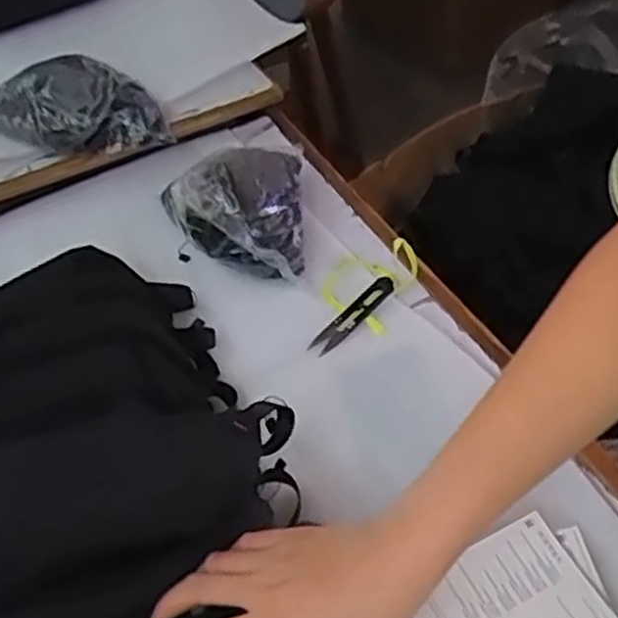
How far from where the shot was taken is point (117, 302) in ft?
1.96

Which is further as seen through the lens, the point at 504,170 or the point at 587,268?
the point at 504,170

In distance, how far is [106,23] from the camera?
3.444 feet

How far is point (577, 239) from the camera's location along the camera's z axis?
1.16 m

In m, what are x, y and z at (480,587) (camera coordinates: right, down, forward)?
(0.107, 0.174, 0.460)

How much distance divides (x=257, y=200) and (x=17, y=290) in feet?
0.70

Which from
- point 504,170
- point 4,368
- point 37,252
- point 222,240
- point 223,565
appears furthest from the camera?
point 504,170

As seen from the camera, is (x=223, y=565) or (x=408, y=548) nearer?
(x=408, y=548)

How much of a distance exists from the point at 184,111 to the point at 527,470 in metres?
0.58

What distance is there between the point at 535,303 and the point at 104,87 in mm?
604

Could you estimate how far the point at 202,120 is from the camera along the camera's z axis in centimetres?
84.9

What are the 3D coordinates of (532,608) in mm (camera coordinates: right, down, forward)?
(136, 182, 446)

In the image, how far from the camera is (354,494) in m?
0.58

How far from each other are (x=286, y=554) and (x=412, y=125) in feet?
6.55

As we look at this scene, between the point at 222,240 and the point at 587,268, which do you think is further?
the point at 222,240

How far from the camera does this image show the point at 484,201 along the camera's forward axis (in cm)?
114.8

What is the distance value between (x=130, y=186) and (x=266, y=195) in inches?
7.89

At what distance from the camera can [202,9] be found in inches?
45.77

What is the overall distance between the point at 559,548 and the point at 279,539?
0.589 ft

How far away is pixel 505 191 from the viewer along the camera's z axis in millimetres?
1154

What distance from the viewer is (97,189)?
32.55 inches

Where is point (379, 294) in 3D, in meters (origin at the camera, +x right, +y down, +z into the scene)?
(0.063, -0.012, 0.679)

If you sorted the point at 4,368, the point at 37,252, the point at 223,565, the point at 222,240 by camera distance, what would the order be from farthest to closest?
1. the point at 37,252
2. the point at 222,240
3. the point at 4,368
4. the point at 223,565
